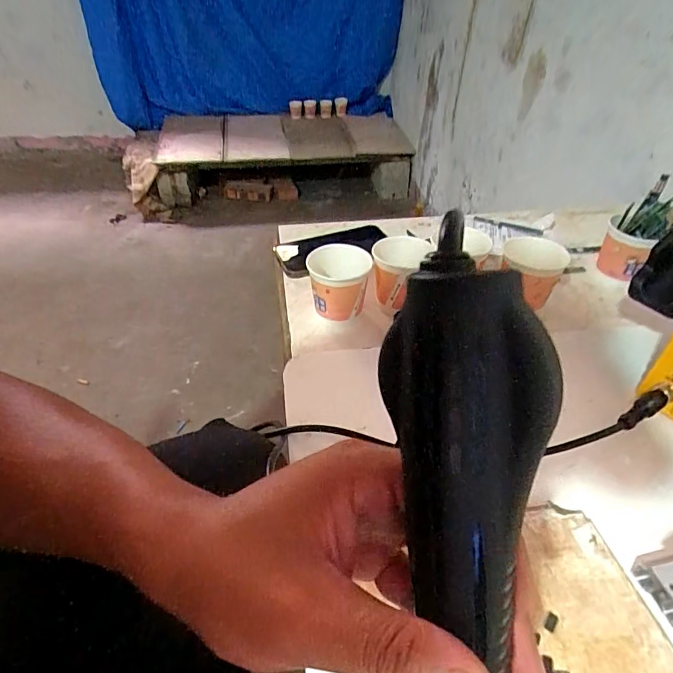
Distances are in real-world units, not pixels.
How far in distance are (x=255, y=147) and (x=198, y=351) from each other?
1121mm

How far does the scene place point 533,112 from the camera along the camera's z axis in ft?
4.14

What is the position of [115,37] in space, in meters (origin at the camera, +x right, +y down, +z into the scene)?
(-0.985, -1.337, 2.027)

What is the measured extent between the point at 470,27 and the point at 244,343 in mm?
1366

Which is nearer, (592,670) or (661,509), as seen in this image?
(592,670)

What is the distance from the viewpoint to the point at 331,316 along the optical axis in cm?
50.6

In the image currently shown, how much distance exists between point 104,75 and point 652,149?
242.7 centimetres

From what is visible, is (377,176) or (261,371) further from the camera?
(377,176)

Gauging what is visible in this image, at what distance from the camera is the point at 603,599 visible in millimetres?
287

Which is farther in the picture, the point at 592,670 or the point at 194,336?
the point at 194,336

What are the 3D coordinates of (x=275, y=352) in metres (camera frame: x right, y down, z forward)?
(-0.191, 0.049, 1.420)

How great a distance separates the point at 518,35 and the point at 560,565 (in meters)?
1.50

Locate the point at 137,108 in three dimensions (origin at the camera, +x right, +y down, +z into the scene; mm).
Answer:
(-1050, -1208, 2401)

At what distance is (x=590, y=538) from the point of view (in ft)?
1.03

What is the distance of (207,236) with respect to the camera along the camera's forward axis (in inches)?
75.66

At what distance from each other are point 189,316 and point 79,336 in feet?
1.54

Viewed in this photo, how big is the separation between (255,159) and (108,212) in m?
0.72

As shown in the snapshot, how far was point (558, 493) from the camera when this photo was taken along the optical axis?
0.35m

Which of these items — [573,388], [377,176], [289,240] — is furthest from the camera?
[377,176]

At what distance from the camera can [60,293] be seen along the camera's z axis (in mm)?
1759

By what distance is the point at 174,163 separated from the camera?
6.715 ft

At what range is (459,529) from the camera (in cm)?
15.1

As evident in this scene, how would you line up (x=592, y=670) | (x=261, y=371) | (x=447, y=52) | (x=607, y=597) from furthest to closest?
(x=447, y=52)
(x=261, y=371)
(x=607, y=597)
(x=592, y=670)
